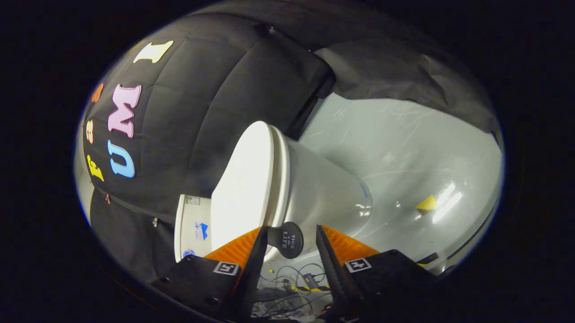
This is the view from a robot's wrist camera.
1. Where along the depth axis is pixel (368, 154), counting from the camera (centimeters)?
44.7
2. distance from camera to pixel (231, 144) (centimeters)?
88.8
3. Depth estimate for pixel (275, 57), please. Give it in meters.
0.593
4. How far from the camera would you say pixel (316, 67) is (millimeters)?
729
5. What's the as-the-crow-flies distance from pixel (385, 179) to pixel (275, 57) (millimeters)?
869
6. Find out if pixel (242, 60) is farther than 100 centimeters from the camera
no
